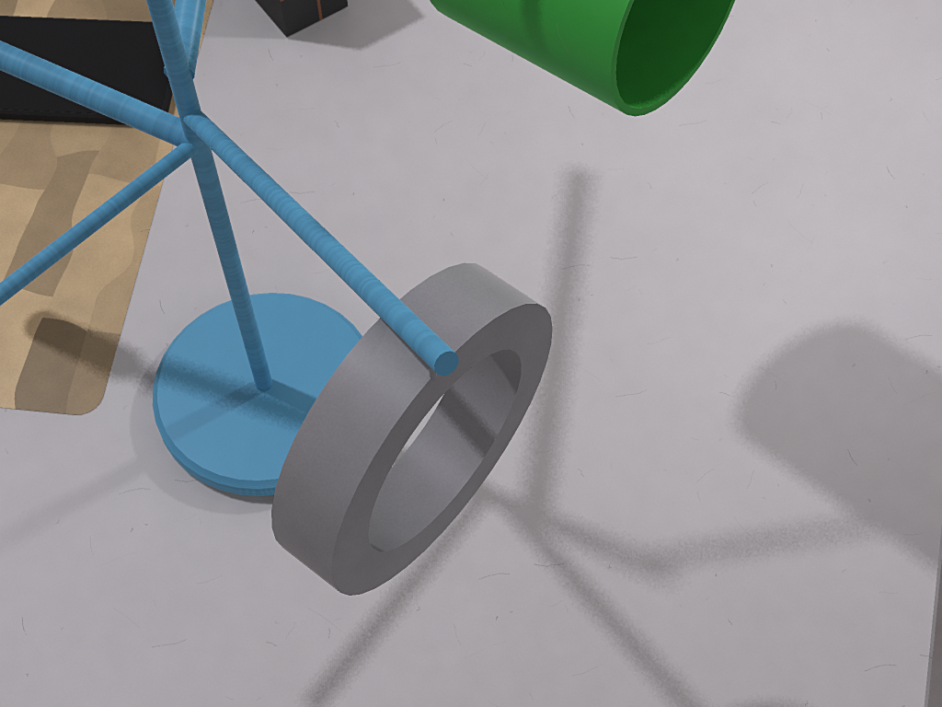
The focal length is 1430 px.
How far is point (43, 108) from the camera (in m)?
0.805
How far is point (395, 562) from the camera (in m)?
0.469
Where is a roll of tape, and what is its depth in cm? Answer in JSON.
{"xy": [385, 416], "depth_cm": 40.0}
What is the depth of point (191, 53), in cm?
51.2
